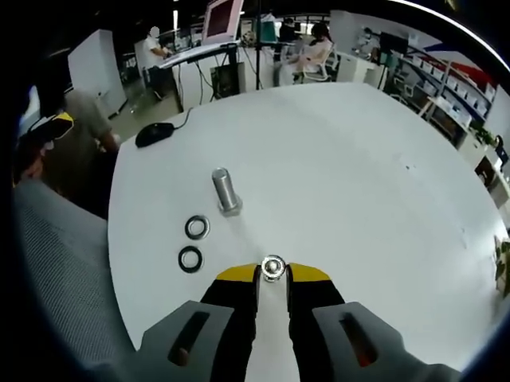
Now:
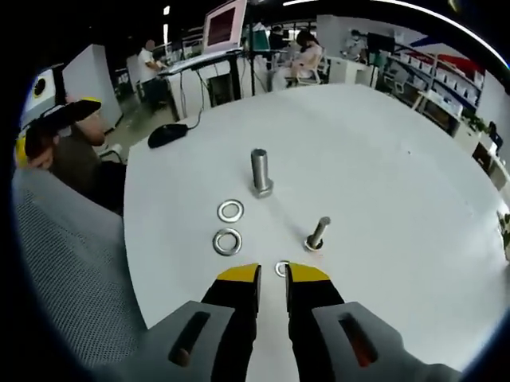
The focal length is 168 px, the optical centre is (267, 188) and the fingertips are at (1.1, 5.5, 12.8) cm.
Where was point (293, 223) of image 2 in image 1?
[258, 244]
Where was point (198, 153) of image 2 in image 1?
[182, 155]
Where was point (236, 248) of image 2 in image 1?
[199, 266]
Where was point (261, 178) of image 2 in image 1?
[227, 198]
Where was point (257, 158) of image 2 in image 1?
[219, 180]
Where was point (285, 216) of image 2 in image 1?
[250, 237]
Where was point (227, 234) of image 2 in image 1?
[191, 251]
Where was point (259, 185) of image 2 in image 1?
[225, 204]
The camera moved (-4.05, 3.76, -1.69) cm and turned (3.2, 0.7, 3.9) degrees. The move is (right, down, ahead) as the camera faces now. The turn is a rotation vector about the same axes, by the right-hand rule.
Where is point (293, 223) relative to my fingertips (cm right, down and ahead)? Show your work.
Same point in image 1: (258, 244)
Lens distortion: small
Without the rotation = (258, 244) rotated by (-3.2, -0.7, -3.9) degrees = (260, 255)
Disparity in x = 260 − 293 = -33 px
Pixels from centre = 260 − 267 = -7 px
Depth = (focal length × move right − pixels from centre × move ahead) ÷ disparity = (168 × (-4.05) − (-7) × (-1.69)) ÷ (-33) = (-680.4 − 11.83) ÷ (-33) = -692.23 ÷ (-33) = 21.0 cm
Right of the camera = (x − centre x) × depth ÷ focal length = (293 − 267) × 21.0 ÷ 168 = 3.2 cm
Down from the camera = (y − centre y) × depth ÷ focal length = (223 − 188) × 21.0 ÷ 168 = 4.4 cm
From the fingertips = (right, down, depth) − fingertips = (3.2, 4.4, 21.0) − (1.1, 5.5, 12.8) = (2.1, -1.1, 8.2) cm
Between the fingers? no
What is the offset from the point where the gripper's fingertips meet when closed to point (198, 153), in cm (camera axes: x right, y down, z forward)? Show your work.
Same point in image 1: (182, 155)
Lens distortion: too large to triangulate
Estimated depth ≈ 30.6 cm
Right of the camera ≈ -13.6 cm
Down from the camera ≈ -7.0 cm
From the fingertips = (right, down, depth) − fingertips = (-13.6, -7.0, 30.6) − (1.1, 5.5, 12.8) = (-14.7, -12.5, 17.8) cm
Between the fingers? no
